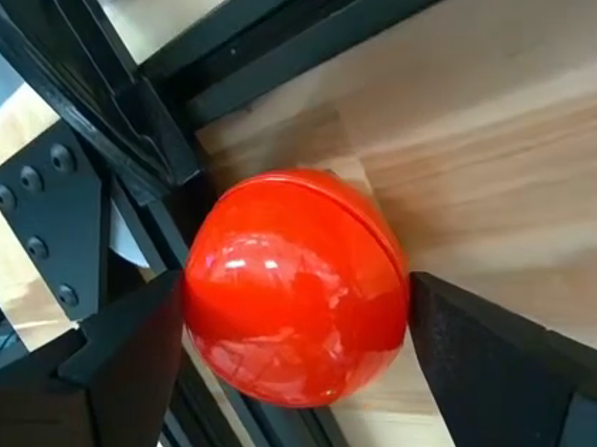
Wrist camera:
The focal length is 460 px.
Is the red round fruit @ (x=292, y=304) left or right of the gripper, and by how much in centimeters? Positive means right.
-0.2
